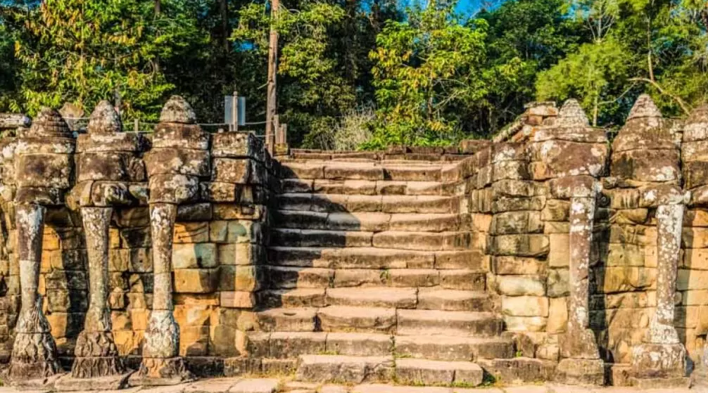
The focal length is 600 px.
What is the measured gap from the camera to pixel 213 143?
5981 mm

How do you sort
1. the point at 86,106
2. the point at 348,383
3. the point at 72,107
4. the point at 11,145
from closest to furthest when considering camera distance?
the point at 348,383
the point at 11,145
the point at 72,107
the point at 86,106

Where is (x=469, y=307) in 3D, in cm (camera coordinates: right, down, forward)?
(122, 117, 637)

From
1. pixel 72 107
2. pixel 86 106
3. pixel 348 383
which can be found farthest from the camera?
pixel 86 106

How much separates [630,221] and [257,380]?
389 cm

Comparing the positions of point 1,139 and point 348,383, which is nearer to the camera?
point 348,383

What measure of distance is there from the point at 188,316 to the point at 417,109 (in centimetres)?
1398

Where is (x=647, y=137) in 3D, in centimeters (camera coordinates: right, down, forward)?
(289, -58, 594)

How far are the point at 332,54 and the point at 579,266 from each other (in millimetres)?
21348

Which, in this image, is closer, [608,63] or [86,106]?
[86,106]

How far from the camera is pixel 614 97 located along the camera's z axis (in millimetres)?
23331

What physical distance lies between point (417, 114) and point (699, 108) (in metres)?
13.0

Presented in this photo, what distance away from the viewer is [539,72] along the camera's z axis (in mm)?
23667

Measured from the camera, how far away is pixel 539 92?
22678 millimetres

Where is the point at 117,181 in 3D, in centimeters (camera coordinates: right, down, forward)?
(-220, -14, 564)

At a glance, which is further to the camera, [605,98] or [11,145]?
[605,98]

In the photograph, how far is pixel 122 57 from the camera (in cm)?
1744

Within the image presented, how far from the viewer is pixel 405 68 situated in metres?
19.1

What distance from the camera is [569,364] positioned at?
535 centimetres

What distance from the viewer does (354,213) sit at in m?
8.18

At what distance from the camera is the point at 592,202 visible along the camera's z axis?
5.48m

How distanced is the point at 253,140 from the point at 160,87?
1406cm

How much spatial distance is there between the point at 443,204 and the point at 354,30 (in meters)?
19.2
